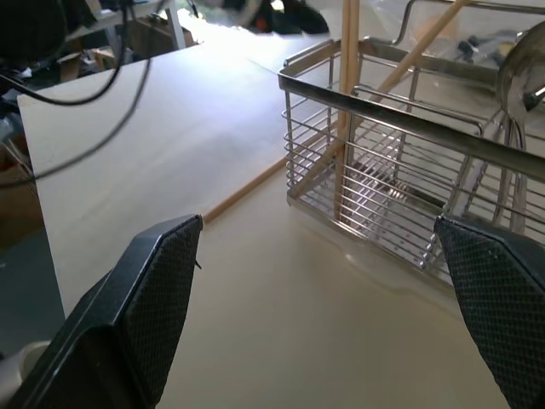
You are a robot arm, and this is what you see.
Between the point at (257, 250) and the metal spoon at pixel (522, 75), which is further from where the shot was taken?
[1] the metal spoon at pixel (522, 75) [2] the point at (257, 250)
2

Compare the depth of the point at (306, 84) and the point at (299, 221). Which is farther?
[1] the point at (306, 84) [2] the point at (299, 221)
2

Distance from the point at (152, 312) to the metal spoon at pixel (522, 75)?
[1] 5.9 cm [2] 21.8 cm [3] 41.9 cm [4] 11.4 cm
2

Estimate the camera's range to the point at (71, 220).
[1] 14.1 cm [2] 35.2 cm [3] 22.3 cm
2

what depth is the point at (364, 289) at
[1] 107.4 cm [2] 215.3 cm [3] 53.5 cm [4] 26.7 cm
4

